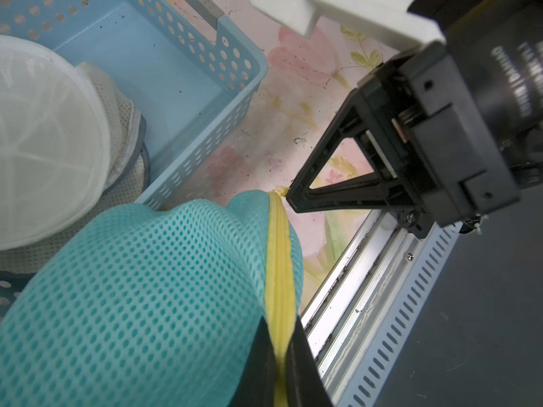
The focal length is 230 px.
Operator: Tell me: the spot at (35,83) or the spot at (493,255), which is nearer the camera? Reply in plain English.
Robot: It's the spot at (35,83).
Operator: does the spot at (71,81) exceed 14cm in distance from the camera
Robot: yes
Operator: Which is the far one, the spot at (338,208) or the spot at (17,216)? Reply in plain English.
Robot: The spot at (17,216), it's more distant.
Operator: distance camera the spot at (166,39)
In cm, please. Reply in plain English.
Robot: The spot at (166,39) sits about 28.2cm away.
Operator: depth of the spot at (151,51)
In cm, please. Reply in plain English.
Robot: Somewhere near 27.7cm.
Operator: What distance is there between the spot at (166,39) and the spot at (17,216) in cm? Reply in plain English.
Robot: Straight line: 23.2cm.
